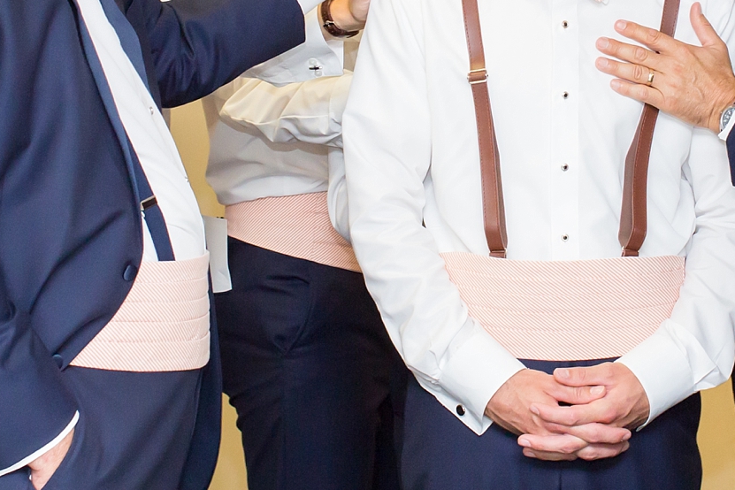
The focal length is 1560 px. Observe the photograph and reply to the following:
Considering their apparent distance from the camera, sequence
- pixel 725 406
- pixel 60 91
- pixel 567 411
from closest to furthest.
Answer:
pixel 60 91
pixel 567 411
pixel 725 406

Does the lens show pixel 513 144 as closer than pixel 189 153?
Yes

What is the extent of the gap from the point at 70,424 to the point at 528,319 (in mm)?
702

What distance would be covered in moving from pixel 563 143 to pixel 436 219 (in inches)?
9.0

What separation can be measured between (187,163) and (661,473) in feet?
7.56

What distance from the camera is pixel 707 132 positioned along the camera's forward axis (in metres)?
2.27

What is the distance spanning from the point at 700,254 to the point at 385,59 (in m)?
0.55

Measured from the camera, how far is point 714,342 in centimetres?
226

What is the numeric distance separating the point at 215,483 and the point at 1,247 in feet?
8.65

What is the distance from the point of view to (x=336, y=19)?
274 cm

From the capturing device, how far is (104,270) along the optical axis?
1898 millimetres

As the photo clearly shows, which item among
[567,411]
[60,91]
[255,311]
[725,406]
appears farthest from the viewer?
[725,406]

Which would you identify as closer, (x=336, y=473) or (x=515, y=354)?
(x=515, y=354)

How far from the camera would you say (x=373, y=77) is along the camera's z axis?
2.32m

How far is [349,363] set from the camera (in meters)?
3.01

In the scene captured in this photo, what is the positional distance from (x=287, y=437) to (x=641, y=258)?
0.96 m

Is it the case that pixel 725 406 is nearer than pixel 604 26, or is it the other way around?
pixel 604 26

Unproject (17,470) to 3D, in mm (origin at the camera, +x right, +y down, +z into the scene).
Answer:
(-392, 253, 1855)

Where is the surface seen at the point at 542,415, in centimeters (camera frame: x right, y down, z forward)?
(25, 24, 222)

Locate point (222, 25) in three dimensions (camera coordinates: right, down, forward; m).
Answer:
(-0.22, -0.34, 2.43)

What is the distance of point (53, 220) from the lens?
6.09 ft

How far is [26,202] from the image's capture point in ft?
6.10

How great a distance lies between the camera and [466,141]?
2296 millimetres
